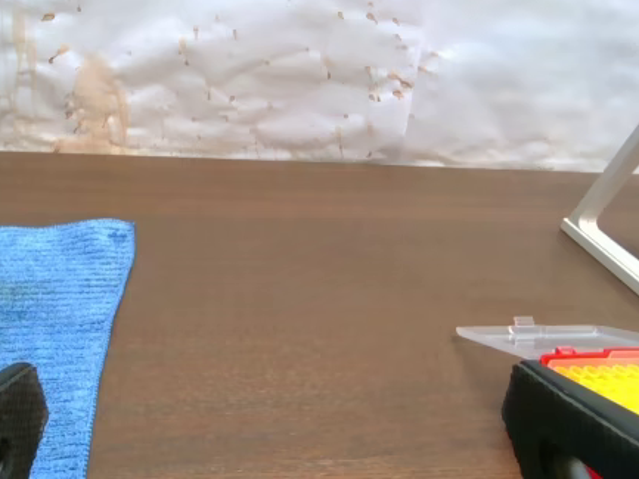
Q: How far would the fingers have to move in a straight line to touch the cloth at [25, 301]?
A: ~30.8 centimeters
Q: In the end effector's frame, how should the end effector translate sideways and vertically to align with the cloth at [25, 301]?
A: 18.7 centimeters left, 13.9 centimeters down
